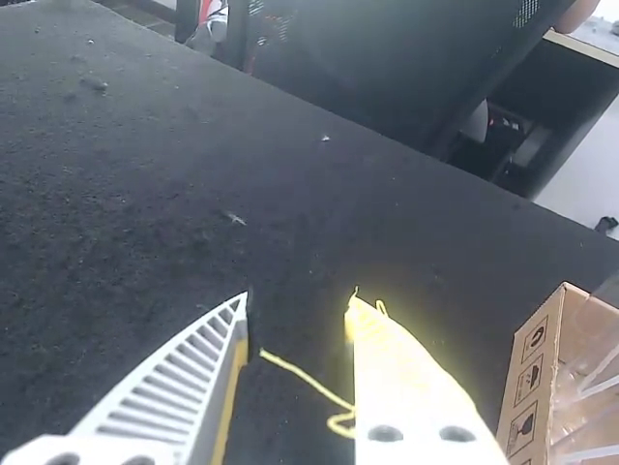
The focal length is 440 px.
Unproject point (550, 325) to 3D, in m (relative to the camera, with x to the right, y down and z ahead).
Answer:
(0.139, 0.054, 0.243)

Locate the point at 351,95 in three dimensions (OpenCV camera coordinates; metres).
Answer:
(0.074, -0.184, 0.619)

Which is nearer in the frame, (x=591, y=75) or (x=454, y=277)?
(x=454, y=277)

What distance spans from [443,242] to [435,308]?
7.2 cm

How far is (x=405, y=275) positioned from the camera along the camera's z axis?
301 mm

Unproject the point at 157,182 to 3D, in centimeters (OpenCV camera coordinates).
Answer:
(-9.7, -3.0, 30.2)

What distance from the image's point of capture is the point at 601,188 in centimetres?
142.8

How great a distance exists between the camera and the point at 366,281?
287mm

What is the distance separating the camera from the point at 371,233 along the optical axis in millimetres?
324

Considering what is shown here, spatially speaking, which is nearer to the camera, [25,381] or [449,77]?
[25,381]

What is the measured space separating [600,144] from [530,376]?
1.432 meters

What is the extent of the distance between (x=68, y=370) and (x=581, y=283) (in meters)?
0.360

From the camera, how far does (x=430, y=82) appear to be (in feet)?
1.896

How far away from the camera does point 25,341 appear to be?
0.661ft

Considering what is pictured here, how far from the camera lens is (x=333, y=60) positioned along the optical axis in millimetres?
601

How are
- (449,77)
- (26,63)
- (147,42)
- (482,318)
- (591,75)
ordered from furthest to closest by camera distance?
(591,75), (449,77), (147,42), (26,63), (482,318)

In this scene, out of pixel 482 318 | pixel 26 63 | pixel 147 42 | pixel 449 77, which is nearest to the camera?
pixel 482 318

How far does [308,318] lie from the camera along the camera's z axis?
0.253 m

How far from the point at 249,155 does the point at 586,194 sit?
1.481m

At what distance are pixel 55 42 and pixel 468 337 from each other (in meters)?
0.429

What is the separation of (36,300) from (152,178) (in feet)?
0.376

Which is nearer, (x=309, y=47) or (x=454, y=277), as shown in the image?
(x=454, y=277)

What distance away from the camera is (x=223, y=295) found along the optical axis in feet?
0.813
